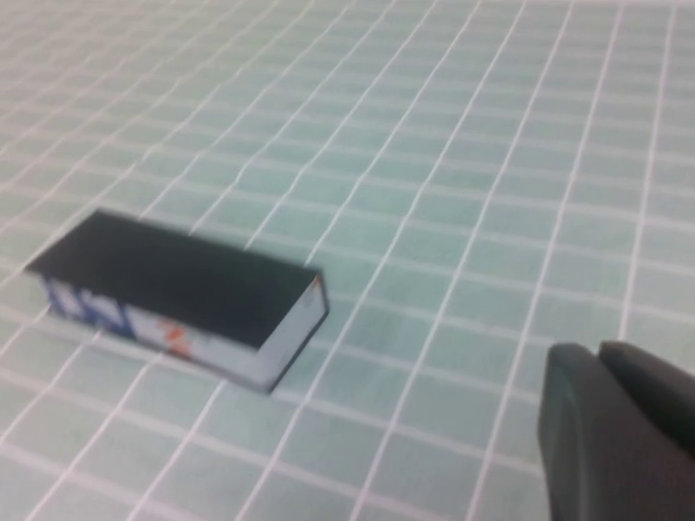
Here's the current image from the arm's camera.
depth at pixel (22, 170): 56.8 cm
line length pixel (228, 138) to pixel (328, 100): 10.1 cm
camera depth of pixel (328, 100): 60.7 cm
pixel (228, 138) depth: 57.4 cm
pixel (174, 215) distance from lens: 49.7 cm
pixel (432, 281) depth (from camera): 42.0 cm
